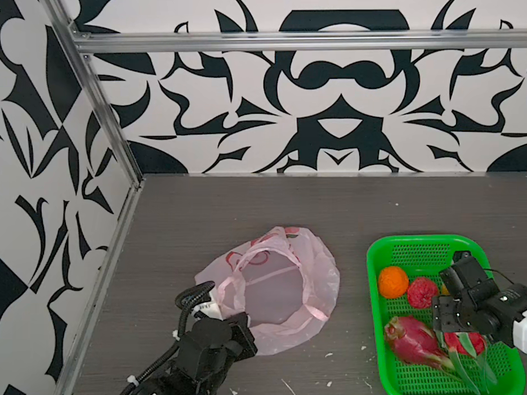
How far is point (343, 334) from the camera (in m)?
0.936
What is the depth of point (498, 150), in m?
1.227
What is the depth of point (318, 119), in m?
1.144
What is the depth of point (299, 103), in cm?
111.7
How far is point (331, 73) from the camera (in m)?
1.045
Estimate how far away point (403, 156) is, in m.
1.252
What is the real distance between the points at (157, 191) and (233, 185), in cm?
21.9
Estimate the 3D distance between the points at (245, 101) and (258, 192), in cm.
28.1
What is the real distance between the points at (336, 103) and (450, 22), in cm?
32.9
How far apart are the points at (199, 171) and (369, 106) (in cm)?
54.2
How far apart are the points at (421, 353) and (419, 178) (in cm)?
60.0
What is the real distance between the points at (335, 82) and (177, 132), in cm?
45.9
